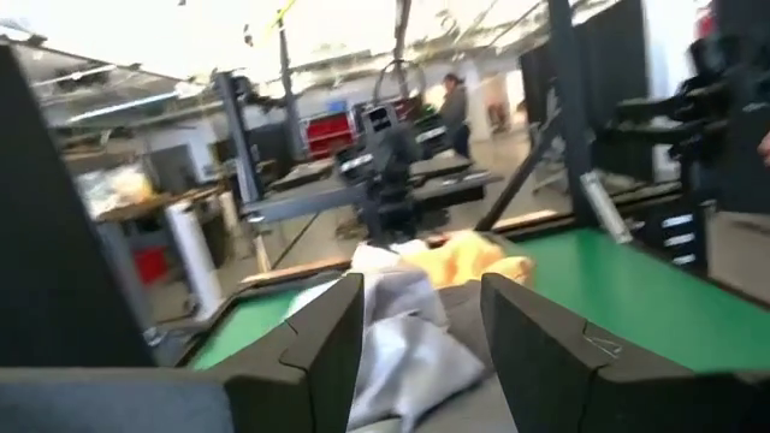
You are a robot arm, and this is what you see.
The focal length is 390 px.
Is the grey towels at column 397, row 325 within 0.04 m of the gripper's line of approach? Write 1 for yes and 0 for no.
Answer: 0
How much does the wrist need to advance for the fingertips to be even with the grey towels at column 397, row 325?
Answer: 10.7 cm
